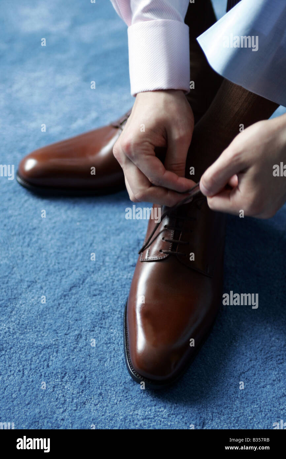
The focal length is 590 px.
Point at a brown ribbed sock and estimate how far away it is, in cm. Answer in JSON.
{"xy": [224, 124], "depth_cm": 63.2}
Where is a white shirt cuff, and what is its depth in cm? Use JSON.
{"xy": [158, 55], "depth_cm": 59.3}
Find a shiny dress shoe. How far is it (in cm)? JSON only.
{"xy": [173, 293], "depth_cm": 64.4}
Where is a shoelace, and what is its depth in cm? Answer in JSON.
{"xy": [168, 214], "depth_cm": 65.9}
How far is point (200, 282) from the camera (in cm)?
65.8
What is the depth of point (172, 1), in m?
0.596
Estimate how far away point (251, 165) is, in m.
0.520
